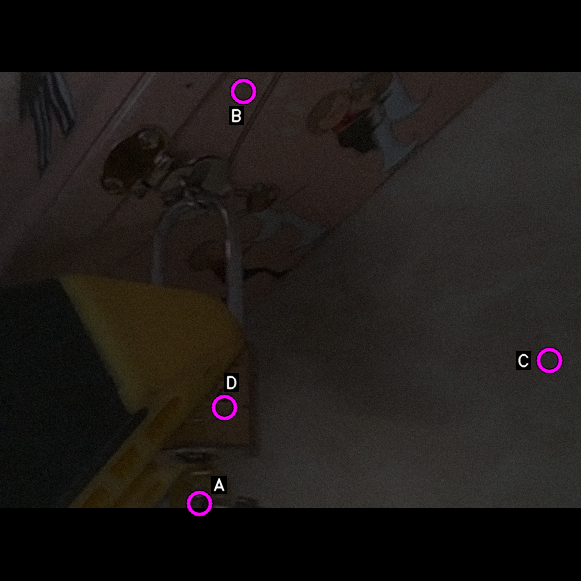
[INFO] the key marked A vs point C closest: The key marked A
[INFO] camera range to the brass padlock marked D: 14.9 centimeters
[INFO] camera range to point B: 16.6 centimeters
